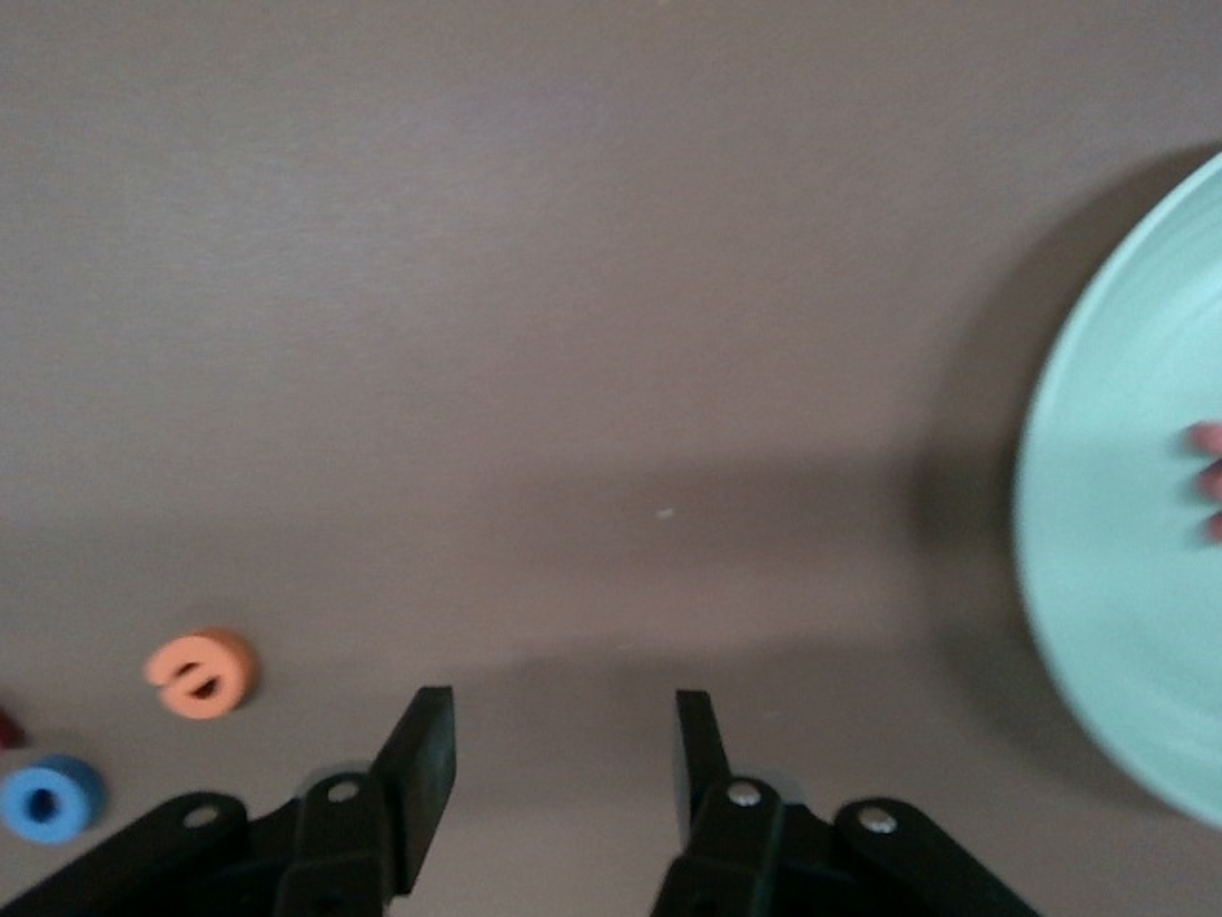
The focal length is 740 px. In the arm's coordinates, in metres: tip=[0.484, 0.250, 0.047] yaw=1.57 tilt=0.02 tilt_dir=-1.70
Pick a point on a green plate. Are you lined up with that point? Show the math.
Green plate: pixel (1117, 558)
Where the gripper would land: (580, 643)
Gap right in the image: about 0.152 m
Gap up in the image: about 0.026 m
Image right, in the arm's axes = (cos(yaw), sin(yaw)) = (cos(1.57), sin(1.57)) = (0.001, 1.000)
Image up, in the arm's axes = (-sin(yaw), cos(yaw)) = (-1.000, 0.001)
Move = gap right * image right + gap up * image up = 0.152 * (0.001, 1.000) + 0.026 * (-1.000, 0.001) = (-0.026, 0.152) m
New position = tip + move = (0.484, 0.250) + (-0.026, 0.152) = (0.458, 0.402) m
Length of the move = sqrt((-0.026)^2 + 0.152^2) = 0.154 m
Lined up (within 0.02 m)? 0.154 >= 0.02, so no
